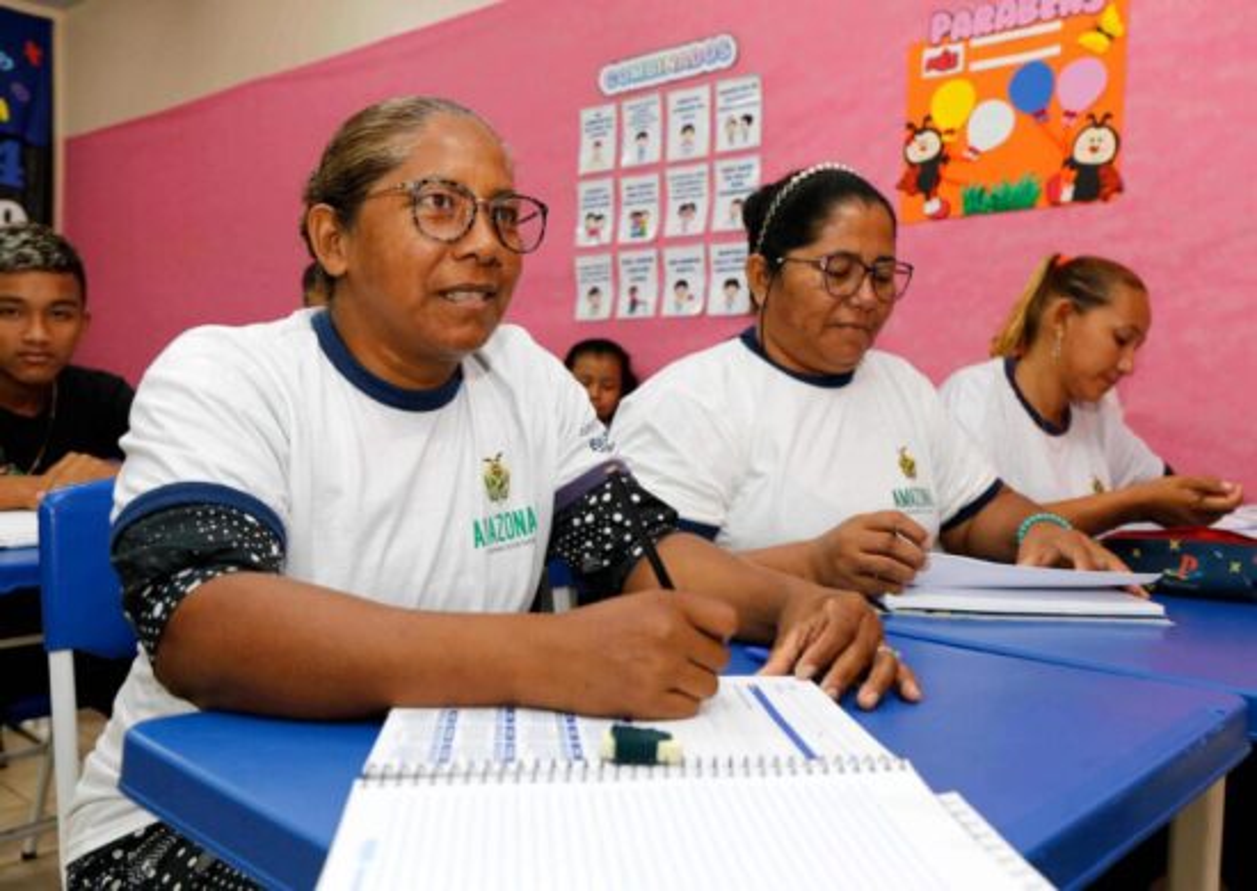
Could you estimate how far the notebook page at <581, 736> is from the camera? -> I'd estimate 0.933 metres.
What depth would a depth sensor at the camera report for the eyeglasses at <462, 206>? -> The eyeglasses at <462, 206> sits about 1.183 metres away.
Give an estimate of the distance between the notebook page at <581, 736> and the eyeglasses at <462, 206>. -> It comes to 0.432 metres.
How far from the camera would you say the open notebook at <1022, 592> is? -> It's 1.410 metres away.
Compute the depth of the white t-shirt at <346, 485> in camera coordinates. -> Depth: 1.163 metres.
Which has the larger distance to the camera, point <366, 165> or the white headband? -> The white headband lies farther out.
